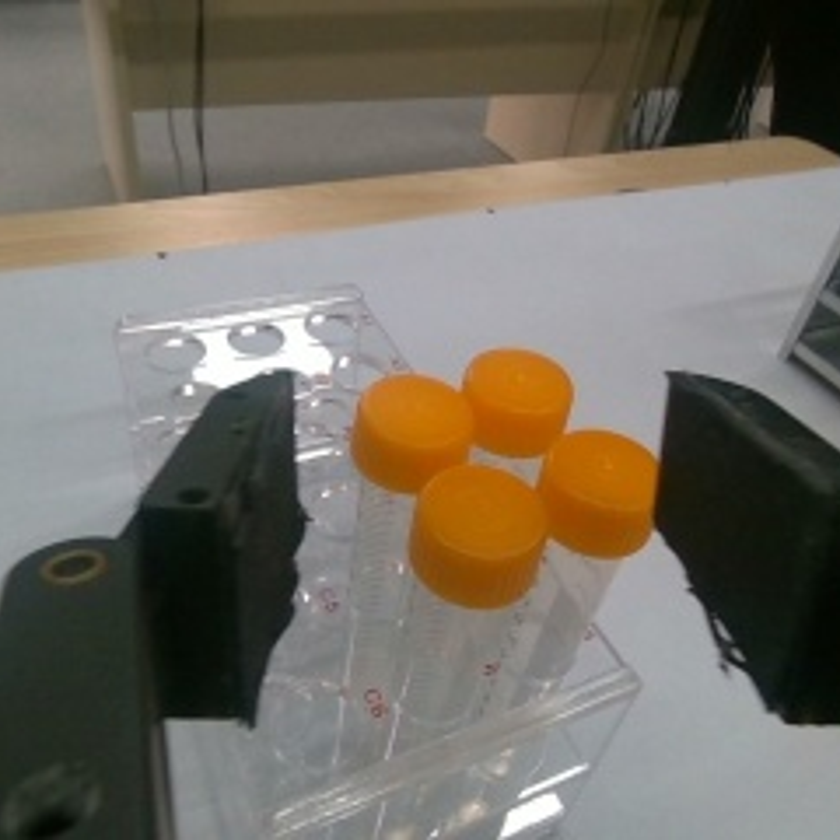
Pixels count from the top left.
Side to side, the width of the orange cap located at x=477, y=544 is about 2 centimetres.
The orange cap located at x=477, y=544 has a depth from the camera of 11 centimetres.
